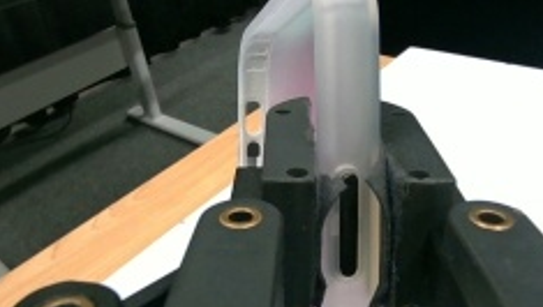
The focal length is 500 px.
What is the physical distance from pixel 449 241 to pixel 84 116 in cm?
217.6

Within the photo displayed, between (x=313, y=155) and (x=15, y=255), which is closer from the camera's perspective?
(x=313, y=155)

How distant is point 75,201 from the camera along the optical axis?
1.60m

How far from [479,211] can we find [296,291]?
3.3 centimetres

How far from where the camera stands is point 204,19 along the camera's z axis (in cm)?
253.4

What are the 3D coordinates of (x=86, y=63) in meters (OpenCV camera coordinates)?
(-0.624, -0.306, 1.744)

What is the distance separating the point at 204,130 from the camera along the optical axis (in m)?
1.82

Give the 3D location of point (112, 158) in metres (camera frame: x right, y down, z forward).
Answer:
(-0.555, 0.017, 1.792)

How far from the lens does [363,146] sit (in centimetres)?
9.2

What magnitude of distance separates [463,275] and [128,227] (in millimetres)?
414

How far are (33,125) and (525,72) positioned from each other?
190.4 cm

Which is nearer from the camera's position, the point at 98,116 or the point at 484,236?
the point at 484,236

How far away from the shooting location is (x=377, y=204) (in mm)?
92

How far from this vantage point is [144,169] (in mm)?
1698

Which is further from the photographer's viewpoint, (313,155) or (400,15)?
(400,15)

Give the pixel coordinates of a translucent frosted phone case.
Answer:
(326,93)

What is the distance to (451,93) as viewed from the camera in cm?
53.7

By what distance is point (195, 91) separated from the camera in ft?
6.93
